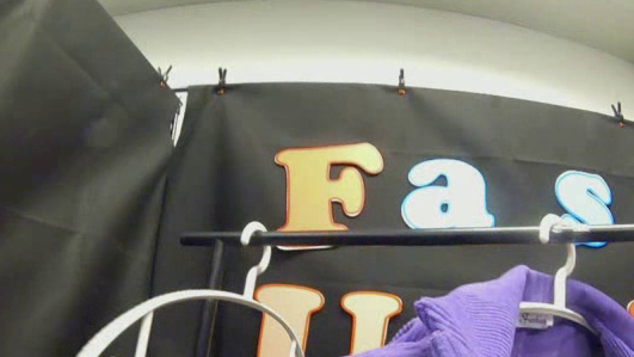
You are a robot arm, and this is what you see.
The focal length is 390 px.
Input: Checking: how far is the rail located at (508, 235) from my camera right now? No need to be exact. Reply in plain English. If something is missing from the image, reply "none".
Output: Along the camera's viewing axis, the rail located at (508, 235) is 31 cm out.
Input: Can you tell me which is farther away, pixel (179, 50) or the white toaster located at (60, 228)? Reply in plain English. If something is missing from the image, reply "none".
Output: none
Input: What's the range from the camera to pixel (426, 173)? No need to be exact. Reply in plain English.
Output: The z-distance from the camera to pixel (426, 173) is 92 cm.
Input: How much distance separates the camera from pixel (248, 303)? No need to be exact. Reply in plain English.
Output: From where the picture was taken, pixel (248, 303) is about 35 cm away.
